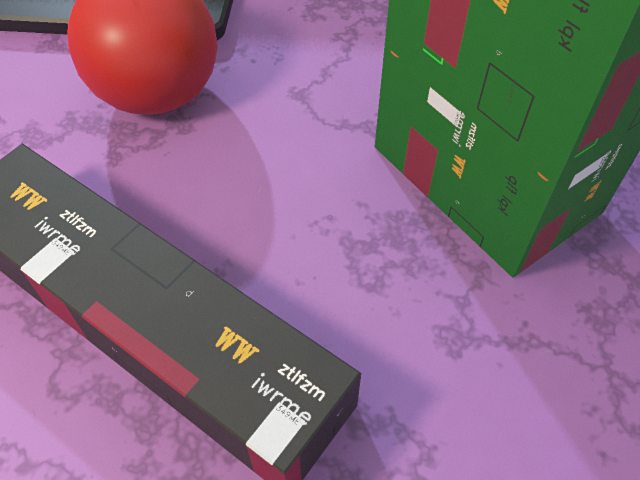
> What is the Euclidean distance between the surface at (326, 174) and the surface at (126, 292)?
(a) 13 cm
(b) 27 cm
a
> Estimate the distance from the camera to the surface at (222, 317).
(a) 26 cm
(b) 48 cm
a
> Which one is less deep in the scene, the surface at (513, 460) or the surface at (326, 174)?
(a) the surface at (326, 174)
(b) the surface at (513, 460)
b
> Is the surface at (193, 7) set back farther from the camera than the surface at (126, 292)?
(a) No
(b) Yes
b
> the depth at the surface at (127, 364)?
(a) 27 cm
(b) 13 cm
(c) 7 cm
a
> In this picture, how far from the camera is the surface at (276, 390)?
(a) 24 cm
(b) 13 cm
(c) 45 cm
a
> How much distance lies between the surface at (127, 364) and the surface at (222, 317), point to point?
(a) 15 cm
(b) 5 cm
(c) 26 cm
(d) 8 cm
b
